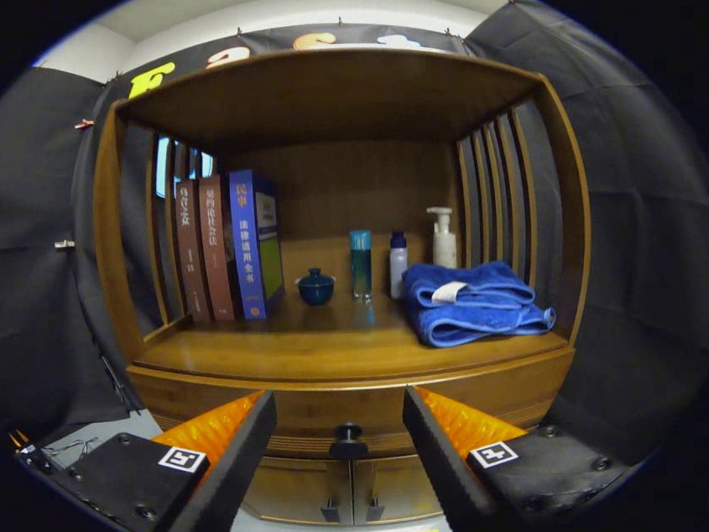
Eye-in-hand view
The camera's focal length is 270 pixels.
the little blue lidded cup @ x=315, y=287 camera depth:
17.8in
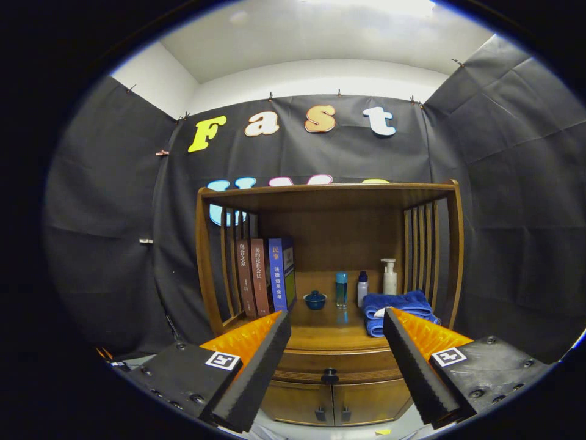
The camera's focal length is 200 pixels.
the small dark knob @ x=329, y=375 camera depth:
12.2in
